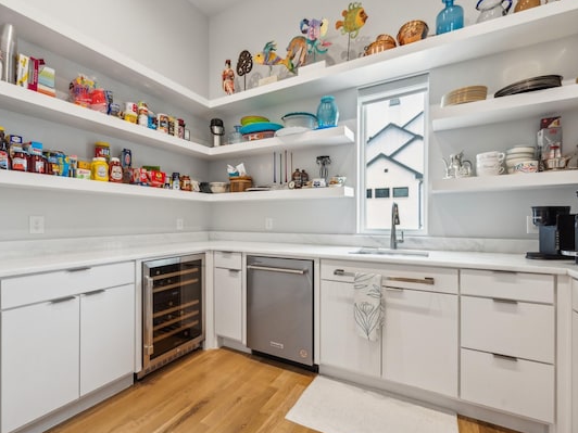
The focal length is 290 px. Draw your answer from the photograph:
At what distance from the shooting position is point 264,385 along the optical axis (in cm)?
195

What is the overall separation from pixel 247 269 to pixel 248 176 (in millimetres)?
1049

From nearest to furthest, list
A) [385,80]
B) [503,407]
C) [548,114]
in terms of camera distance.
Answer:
1. [503,407]
2. [548,114]
3. [385,80]

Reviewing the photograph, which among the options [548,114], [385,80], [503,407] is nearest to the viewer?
[503,407]

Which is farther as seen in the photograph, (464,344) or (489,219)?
(489,219)

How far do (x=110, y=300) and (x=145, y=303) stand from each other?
24 cm

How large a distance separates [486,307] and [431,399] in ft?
2.28

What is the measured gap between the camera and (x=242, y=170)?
9.58ft

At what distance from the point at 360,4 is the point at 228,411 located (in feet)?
10.1

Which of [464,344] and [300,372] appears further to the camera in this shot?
[300,372]

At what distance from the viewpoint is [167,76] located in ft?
9.51

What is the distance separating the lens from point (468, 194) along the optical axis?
212 cm

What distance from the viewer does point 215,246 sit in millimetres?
2474

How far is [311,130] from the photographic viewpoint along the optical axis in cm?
243

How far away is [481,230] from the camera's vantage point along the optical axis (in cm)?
208

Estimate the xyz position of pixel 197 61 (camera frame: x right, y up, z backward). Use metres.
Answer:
(-1.03, 1.74, -3.25)

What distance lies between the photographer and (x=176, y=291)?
7.30 feet

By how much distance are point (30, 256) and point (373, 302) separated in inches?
86.0

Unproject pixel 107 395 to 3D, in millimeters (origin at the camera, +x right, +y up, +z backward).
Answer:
(-1157, -1139, -1795)

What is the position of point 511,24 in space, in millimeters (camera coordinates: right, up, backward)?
(1293, 1120, -1716)

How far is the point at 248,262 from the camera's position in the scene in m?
2.31

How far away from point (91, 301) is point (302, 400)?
55.7 inches

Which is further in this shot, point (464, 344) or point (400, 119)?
point (400, 119)
